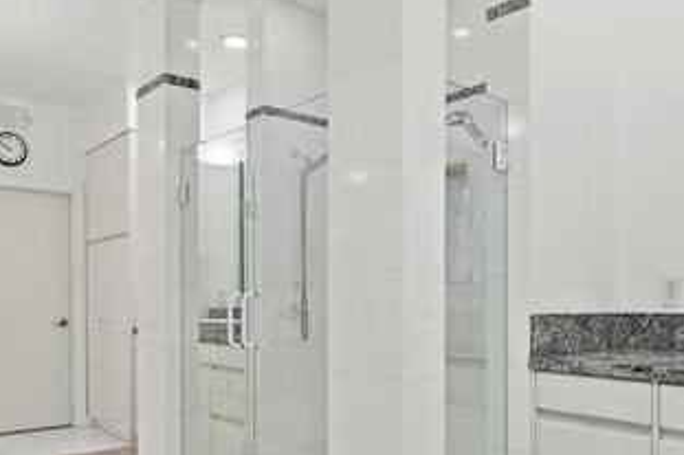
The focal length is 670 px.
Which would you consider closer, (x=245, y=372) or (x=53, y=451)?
(x=245, y=372)

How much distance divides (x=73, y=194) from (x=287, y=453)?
403cm

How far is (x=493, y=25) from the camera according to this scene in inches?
99.1

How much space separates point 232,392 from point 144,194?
110cm

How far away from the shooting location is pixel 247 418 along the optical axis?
112 inches

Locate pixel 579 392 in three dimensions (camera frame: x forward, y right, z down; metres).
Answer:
(2.07, 0.76, 0.53)

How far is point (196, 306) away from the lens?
3.23 meters

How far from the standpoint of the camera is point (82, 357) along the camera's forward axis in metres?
5.89

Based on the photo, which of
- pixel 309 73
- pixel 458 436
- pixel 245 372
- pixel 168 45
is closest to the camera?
pixel 458 436

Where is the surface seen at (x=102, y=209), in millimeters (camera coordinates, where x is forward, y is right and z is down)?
(5714, -1975, -120)

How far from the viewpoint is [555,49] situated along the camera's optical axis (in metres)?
2.48

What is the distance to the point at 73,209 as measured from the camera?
604 centimetres

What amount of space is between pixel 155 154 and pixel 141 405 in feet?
4.03

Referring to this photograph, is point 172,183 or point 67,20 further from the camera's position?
point 67,20

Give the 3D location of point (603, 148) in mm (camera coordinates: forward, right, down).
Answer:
(2638, 1020, -298)

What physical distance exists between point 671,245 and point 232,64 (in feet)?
11.2

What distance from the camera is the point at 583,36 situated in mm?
2603

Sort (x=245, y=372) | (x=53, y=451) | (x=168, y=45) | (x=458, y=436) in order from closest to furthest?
(x=458, y=436) → (x=245, y=372) → (x=168, y=45) → (x=53, y=451)

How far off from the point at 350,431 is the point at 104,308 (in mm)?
4220

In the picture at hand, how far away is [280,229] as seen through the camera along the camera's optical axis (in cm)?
285

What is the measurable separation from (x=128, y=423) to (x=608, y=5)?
4.33m

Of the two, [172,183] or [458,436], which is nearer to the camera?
[458,436]

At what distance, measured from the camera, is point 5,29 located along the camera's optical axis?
4440 millimetres
